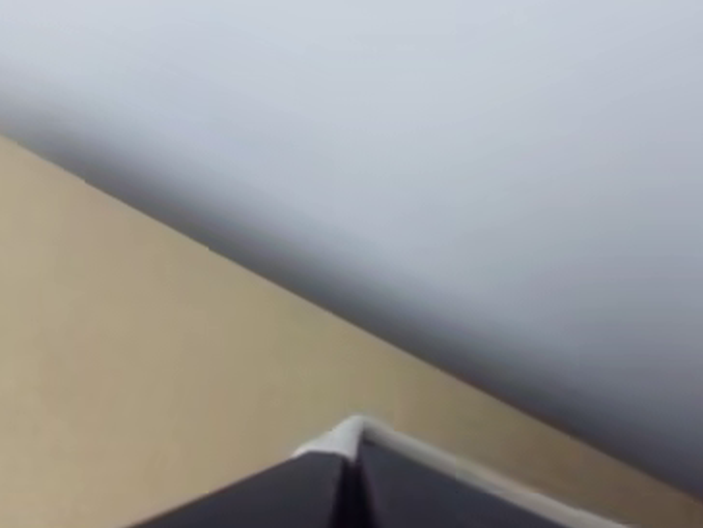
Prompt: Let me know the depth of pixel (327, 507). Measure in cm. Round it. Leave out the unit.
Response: 7

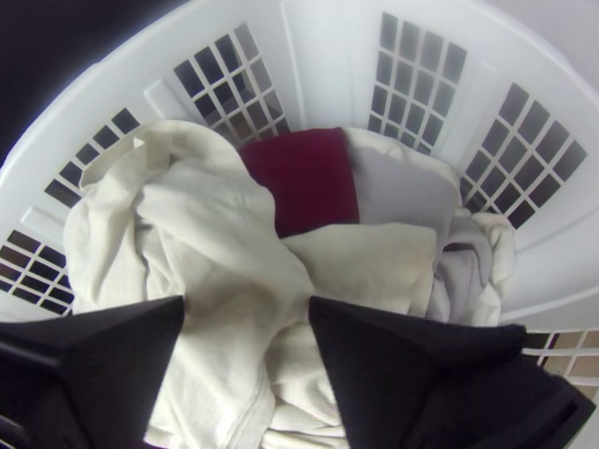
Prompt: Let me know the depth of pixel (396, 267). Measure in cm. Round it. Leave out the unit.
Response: 15

